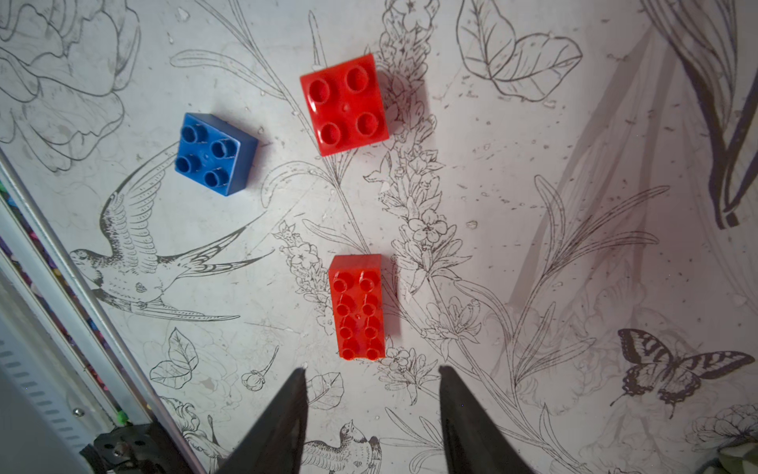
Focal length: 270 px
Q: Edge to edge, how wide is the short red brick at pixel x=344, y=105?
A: 3.1 centimetres
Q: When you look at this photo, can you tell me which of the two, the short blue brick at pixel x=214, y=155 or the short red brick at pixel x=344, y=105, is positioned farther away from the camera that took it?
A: The short blue brick is more distant.
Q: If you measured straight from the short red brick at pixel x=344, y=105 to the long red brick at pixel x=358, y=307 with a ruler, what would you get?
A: Around 10.9 centimetres.
